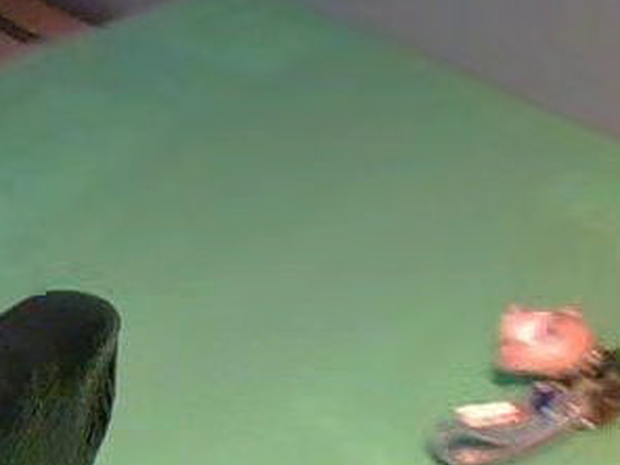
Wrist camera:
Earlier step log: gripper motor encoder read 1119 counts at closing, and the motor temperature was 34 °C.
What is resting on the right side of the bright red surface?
The surface is green, not red, and a blurry cluster with a pinkish round item rests on its right side.

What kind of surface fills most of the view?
A plain, flat green surface fills most of the view.

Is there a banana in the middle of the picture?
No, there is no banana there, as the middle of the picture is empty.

Estimate depth: the surface at 384,304. I need it in inches. Round it. Just the number.
15

Quick sanity check: the surface at 36,390 more than 5.7 in out from the camera? True or false?
false

Would you say the surface at 357,254 or the point at pixel 543,401 is farther from the camera?
surface at 357,254

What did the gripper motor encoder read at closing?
1119 counts

